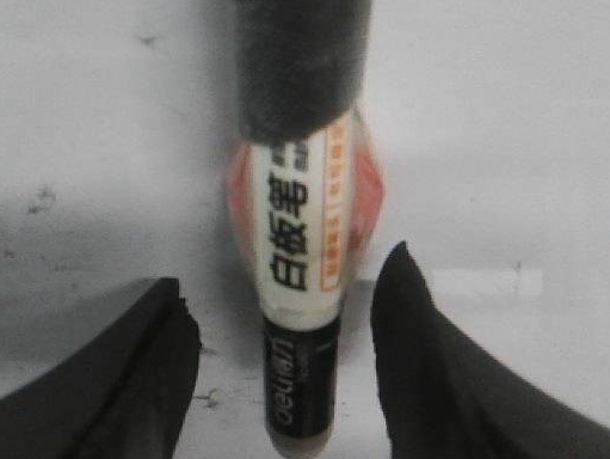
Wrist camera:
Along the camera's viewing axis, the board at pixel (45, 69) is 10.5cm out.
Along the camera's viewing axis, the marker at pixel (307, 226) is 9.3cm out.
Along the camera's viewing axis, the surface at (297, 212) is 9.1cm out.
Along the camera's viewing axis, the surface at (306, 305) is 10.2cm out.
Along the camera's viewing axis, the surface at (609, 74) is 11.1cm out.
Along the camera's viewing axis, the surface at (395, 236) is 13.0cm out.
